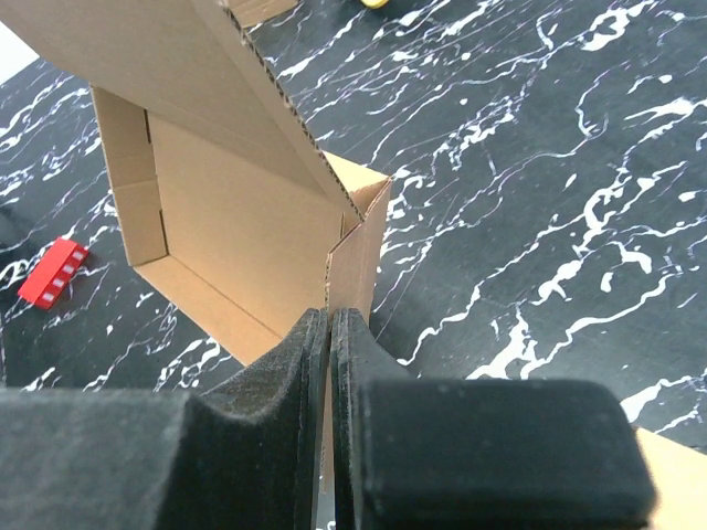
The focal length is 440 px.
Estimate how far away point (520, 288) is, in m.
0.244
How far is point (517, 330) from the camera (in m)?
0.234
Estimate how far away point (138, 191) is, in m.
0.265
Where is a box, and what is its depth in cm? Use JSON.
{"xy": [254, 226], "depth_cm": 21.3}
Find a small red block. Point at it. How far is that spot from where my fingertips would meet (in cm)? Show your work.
Where the fingertips would meet: at (330, 318), depth ≈ 14.9 cm
Small red block: at (64, 256), depth ≈ 36.4 cm
Ahead = object depth − fingertip depth = 36.4 − 14.9 = 21.5 cm
Right of the fingertips ≈ -23.7 cm
Down from the fingertips ≈ -2.7 cm
Distance = √(ahead² + right² + down²) = √(21.5² + (-23.7)² + (-2.7)²) = 32.1 cm
